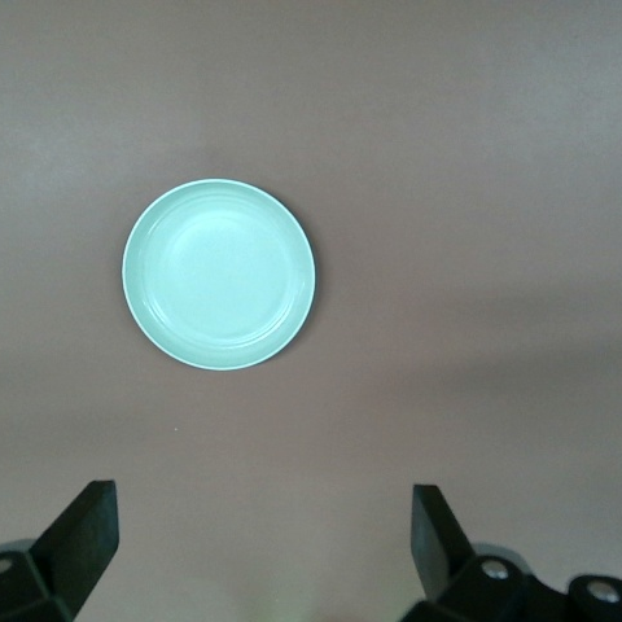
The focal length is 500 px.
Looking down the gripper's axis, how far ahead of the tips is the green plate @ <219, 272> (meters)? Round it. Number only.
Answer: 0.38
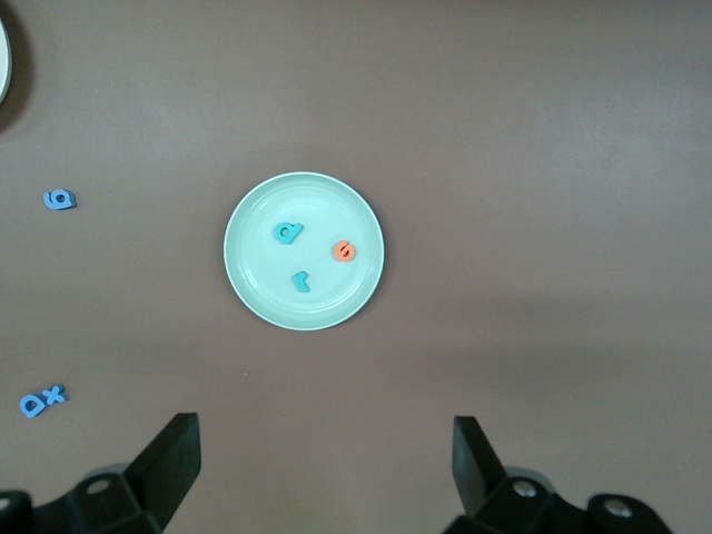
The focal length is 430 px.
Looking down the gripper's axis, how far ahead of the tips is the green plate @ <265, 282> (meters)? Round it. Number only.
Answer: 0.40
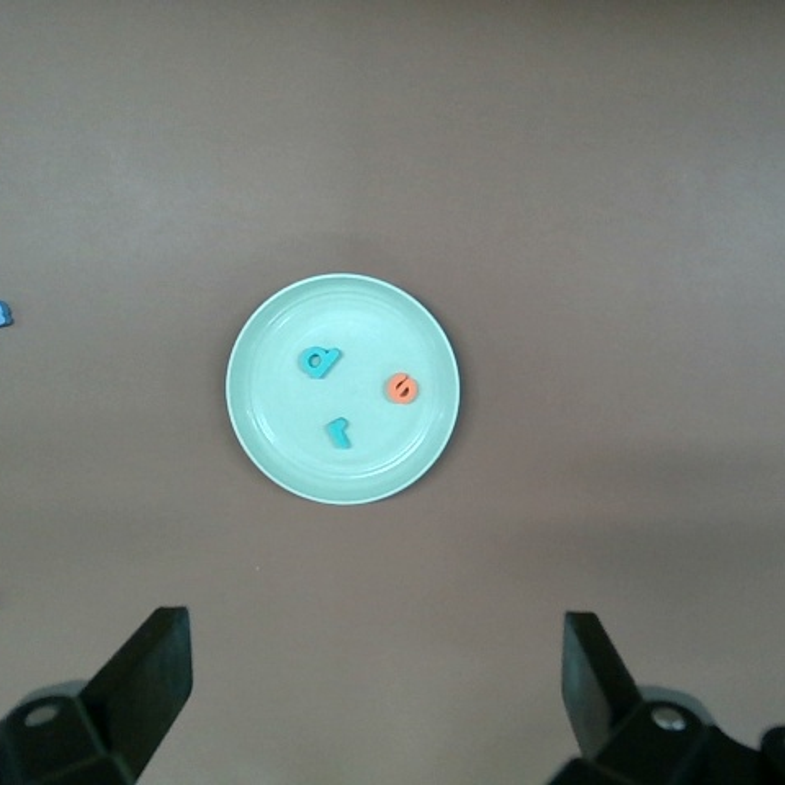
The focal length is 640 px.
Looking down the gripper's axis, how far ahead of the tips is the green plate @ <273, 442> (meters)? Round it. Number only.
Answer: 0.40
